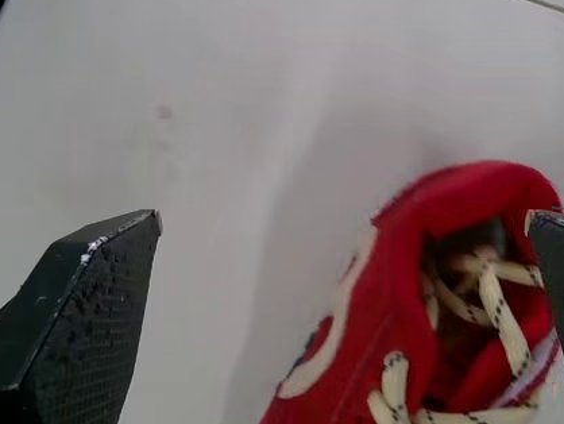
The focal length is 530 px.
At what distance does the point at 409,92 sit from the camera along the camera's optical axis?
0.196 m

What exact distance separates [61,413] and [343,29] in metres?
0.176

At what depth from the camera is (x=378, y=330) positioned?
0.480 ft

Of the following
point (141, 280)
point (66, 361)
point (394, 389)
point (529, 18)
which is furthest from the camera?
point (529, 18)

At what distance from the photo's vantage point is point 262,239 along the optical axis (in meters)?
0.196

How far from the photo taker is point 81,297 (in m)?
0.070

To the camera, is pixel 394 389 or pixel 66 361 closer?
pixel 66 361

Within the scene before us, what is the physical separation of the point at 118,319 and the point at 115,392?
1.0 cm

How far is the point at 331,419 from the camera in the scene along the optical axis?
0.152 m

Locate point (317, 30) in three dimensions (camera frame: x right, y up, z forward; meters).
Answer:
(0.014, 0.071, 0.204)

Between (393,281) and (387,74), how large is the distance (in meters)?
0.089

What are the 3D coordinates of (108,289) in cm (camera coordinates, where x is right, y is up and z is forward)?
(-2.5, -1.1, 7.9)

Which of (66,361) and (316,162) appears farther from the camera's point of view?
(316,162)

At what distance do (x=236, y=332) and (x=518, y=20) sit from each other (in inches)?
6.16

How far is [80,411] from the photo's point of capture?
6.8 centimetres

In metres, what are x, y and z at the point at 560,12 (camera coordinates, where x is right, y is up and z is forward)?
(0.106, 0.075, 0.194)

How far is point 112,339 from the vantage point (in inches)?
3.12

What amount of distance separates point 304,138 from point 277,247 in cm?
4.2

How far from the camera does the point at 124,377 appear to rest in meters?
0.083

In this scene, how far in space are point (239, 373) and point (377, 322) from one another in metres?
0.064

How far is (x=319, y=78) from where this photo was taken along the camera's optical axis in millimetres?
201

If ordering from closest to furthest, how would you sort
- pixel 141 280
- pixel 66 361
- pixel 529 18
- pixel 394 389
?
pixel 66 361 → pixel 141 280 → pixel 394 389 → pixel 529 18

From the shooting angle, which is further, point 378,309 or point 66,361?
point 378,309
